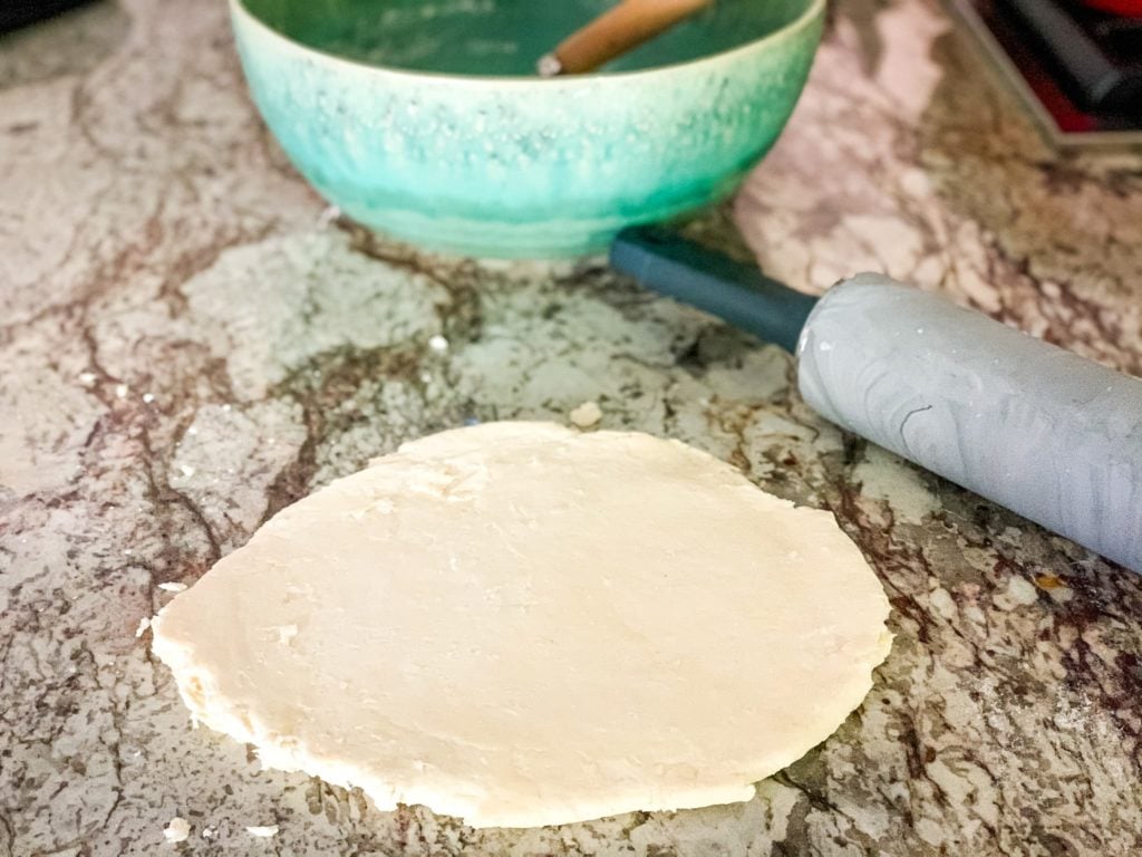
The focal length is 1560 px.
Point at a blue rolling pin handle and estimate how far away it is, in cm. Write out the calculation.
Pixel: (712, 283)
Opposite edges: (616, 240), (803, 325)
Size in the image = sqrt((803 - 616)^2 + (325 - 240)^2) = 205 px
True size: about 8.4 cm
Distance = focal length * true size / size in the image = 1560 * 8.4 / 205 = 63.9 cm
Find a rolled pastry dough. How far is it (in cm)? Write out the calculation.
Pixel: (534, 628)
Opposite edges: (157, 634), (883, 623)
Size in the image = sqrt((883 - 157)^2 + (634 - 623)^2) = 726 px
True size: about 24.4 cm
Distance = focal length * true size / size in the image = 1560 * 24.4 / 726 = 52.4 cm
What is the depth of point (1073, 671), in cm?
53.2
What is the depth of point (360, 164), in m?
0.640
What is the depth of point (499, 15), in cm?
78.8
